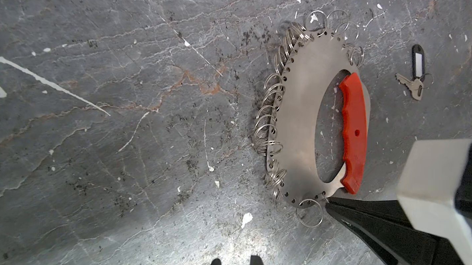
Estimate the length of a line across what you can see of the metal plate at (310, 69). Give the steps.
Real span: about 16.4 cm
Edges: (301, 200), (323, 30)
Span in pixels = sqrt((323 - 301)^2 + (200 - 30)^2) = 171 px
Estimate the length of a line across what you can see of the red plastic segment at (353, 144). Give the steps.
Real span: about 11.6 cm
Edges: (352, 74), (355, 193)
Span in pixels = sqrt((355 - 352)^2 + (193 - 74)^2) = 119 px
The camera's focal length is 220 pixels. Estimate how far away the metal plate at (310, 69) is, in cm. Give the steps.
Distance = focal length * real span / span in pixels = 220 * 16.4 / 171 = 21.1 cm
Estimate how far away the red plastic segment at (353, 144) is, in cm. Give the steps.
Distance = focal length * real span / span in pixels = 220 * 11.6 / 119 = 21.4 cm
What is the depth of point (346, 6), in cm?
25.0
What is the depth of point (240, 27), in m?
0.195
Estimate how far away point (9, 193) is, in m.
0.130
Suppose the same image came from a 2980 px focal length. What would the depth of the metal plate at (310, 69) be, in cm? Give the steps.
Distance = focal length * real span / span in pixels = 2980 * 16.4 / 171 = 285.8 cm
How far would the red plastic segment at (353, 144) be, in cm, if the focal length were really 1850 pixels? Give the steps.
Distance = focal length * real span / span in pixels = 1850 * 11.6 / 119 = 180.3 cm
